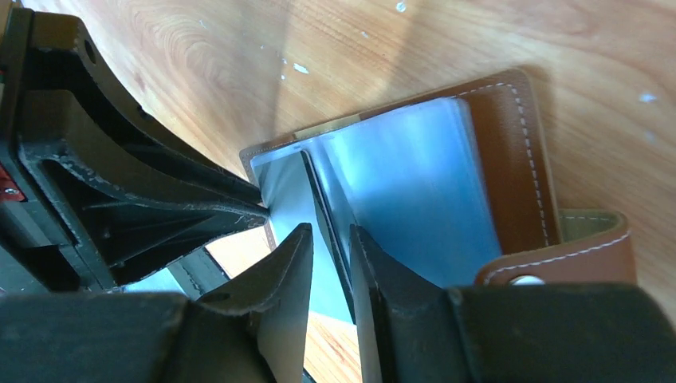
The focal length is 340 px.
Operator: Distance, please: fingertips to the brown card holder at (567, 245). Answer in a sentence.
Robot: That's about 9.2 cm.
